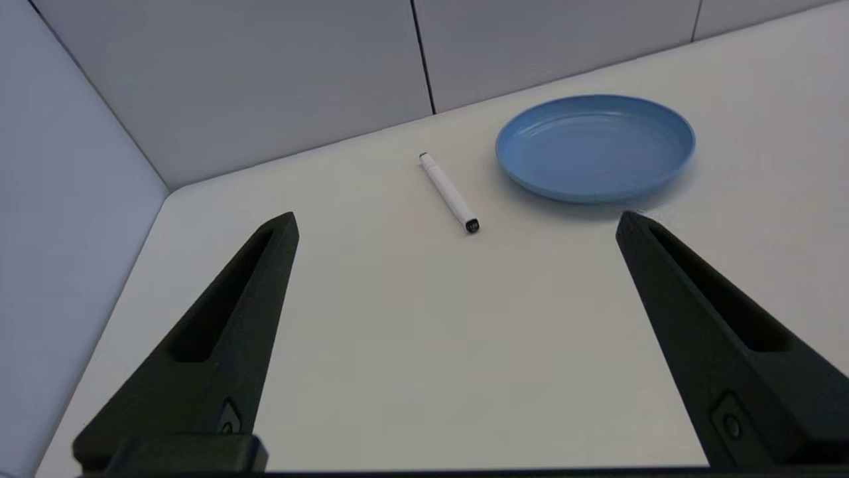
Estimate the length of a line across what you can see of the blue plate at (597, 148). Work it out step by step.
True size: about 19.5 cm
Edge pixels: (495, 149), (694, 149)
Apparent size = 694 - 495 = 199 px
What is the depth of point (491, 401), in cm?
28.9
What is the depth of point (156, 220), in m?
0.571
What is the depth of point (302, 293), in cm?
40.6
